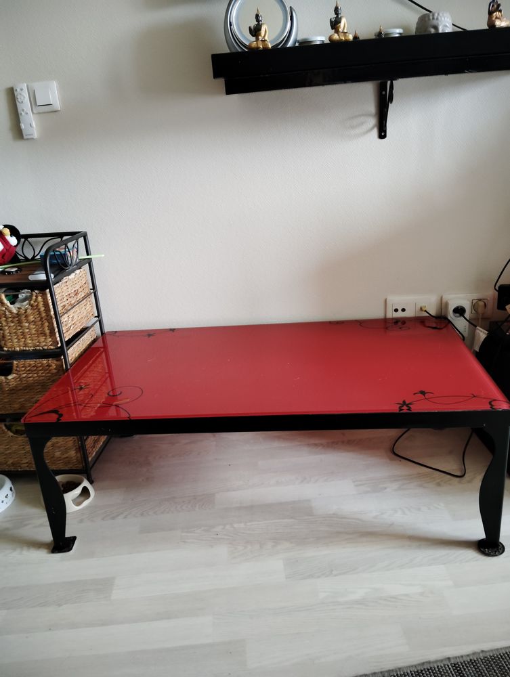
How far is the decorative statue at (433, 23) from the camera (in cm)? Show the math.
Opposite edges: (415, 27), (452, 24)
True size ≈ 9.5 cm
Size in pixels = √((452 - 415)² + (27 - 24)²) = 37 px
Focal length ≈ 550 px
Depth = focal length · true size / size in pixels = 550 · 9.5 / 37 = 141.2 cm
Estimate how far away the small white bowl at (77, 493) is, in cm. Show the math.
Opposite edges: (64, 474), (76, 511)
True size ≈ 11.3 cm
Size in pixels = √((76 - 64)² + (511 - 474)²) = 39 px
Depth = focal length · true size / size in pixels = 550 · 11.3 / 39 = 159.4 cm
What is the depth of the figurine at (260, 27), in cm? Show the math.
Opposite edges: (257, 9), (260, 49)
True size ≈ 10.0 cm
Size in pixels = √((260 - 257)² + (49 - 9)²) = 40 px
Depth = focal length · true size / size in pixels = 550 · 10.0 / 40 = 137.5 cm
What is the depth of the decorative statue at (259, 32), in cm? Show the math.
Opposite edges: (257, 9), (260, 49)
True size ≈ 10.1 cm
Size in pixels = √((260 - 257)² + (49 - 9)²) = 40 px
Depth = focal length · true size / size in pixels = 550 · 10.1 / 40 = 138.9 cm
